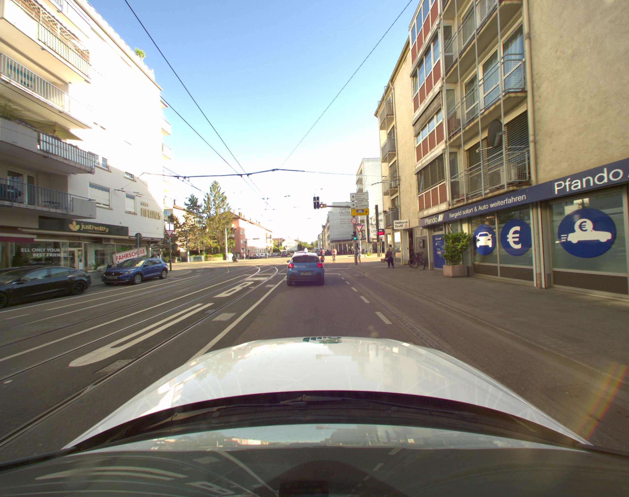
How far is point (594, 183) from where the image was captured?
16.6ft

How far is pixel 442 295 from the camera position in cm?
671

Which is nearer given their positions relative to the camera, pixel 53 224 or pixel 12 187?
pixel 12 187

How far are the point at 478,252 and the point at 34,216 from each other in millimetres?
21978

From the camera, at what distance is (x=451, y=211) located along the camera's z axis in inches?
404

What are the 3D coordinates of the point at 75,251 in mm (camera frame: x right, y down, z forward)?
(-16316, 304, 15754)

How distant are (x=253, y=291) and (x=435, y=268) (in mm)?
9735

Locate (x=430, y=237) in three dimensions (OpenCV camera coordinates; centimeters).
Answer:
(629, -52, 1324)

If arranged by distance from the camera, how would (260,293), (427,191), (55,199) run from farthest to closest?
(55,199) → (427,191) → (260,293)

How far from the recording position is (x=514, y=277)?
25.8 feet

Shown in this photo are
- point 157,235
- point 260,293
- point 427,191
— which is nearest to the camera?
point 260,293

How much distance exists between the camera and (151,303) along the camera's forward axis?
7598mm

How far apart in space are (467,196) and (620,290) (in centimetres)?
573

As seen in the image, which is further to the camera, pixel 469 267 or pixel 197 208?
pixel 197 208

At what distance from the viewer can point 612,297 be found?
520 centimetres

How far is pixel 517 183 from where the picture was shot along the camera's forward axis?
294 inches

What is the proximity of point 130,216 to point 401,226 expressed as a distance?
2133 centimetres

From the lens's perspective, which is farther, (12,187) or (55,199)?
(55,199)

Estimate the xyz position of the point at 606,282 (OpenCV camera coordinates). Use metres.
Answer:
(6.54, 0.80, 5.34)

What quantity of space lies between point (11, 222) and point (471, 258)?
21.7 metres

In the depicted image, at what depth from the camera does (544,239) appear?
6709 millimetres

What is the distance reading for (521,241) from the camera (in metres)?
7.53

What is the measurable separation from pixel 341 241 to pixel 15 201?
6003 centimetres
